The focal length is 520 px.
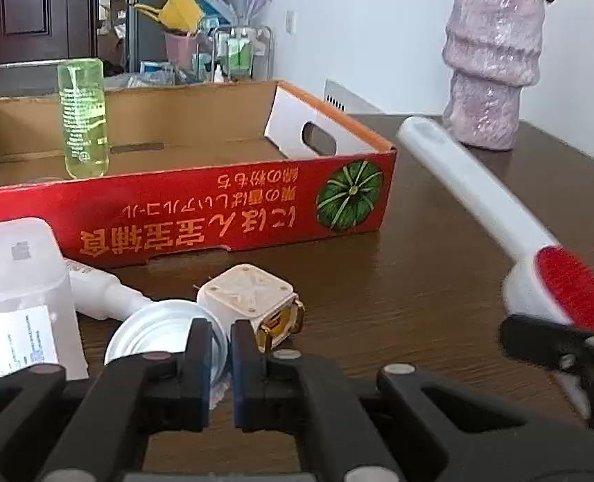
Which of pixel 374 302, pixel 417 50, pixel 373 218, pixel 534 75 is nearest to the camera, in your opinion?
pixel 374 302

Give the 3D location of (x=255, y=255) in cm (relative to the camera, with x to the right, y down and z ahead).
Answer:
(-3.0, 1.1, 37.7)

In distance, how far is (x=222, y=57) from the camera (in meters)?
1.96

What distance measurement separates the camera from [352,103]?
148.0 cm

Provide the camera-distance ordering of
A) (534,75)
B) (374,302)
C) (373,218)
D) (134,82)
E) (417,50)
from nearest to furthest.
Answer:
(374,302) < (373,218) < (534,75) < (417,50) < (134,82)

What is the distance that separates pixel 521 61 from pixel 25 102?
1.914 ft

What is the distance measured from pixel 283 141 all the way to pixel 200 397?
0.49 meters

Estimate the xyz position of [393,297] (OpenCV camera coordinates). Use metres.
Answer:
(0.066, 0.039, 0.351)

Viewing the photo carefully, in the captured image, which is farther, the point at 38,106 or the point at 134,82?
the point at 134,82

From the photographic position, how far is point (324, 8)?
159.0 cm

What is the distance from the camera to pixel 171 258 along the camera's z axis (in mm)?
361

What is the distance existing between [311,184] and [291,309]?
11.3cm

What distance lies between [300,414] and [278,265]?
0.28m

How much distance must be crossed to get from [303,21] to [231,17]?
57.8 cm

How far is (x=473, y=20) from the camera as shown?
0.59m

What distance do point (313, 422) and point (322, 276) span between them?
0.941 feet

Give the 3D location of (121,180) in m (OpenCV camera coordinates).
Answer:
(-0.108, -0.037, 0.307)

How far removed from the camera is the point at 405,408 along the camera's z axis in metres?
0.08

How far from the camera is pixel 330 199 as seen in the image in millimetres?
389

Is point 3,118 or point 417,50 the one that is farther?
point 417,50

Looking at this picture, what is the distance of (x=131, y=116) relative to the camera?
51.3cm

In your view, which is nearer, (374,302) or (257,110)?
(374,302)

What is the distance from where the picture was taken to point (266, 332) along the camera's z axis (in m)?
0.28
